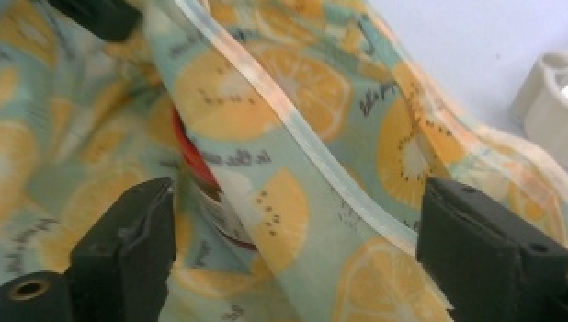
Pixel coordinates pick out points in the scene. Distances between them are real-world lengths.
How far is point (125, 234) away from point (52, 225)?
Answer:
15.7cm.
Checking: how far is point (274, 124) from my camera right now?
Answer:
14.5cm.
i need the depth for point (155, 122)
Answer:
23.1cm.
Is point (34, 131) further back in the scene than point (125, 234)? Answer yes or no.
Answer:
Yes.
How far does the camera sit from point (52, 225)?
Answer:
19.7cm.
What is the distance between point (34, 131) and point (155, 122), measured point to point?
Answer:
6.4cm.
How far does point (537, 262) lie from the point of view of this shot?
Answer:
6.7cm.
Check: point (559, 19) nearer than 40cm to camera? Answer yes or no.
Answer:
Yes.
